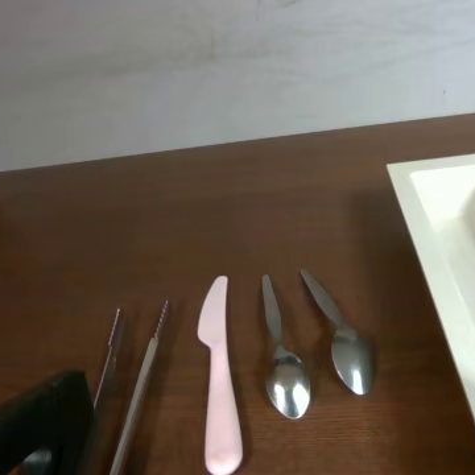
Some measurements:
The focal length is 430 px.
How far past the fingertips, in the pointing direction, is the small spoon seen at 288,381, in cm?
13.1 centimetres
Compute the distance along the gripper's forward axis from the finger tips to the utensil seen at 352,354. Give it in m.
0.147 metres
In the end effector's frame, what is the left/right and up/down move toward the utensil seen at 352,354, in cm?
right by 3.7 centimetres; down by 11.9 centimetres
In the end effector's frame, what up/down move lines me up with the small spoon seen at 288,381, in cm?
down by 12.7 centimetres
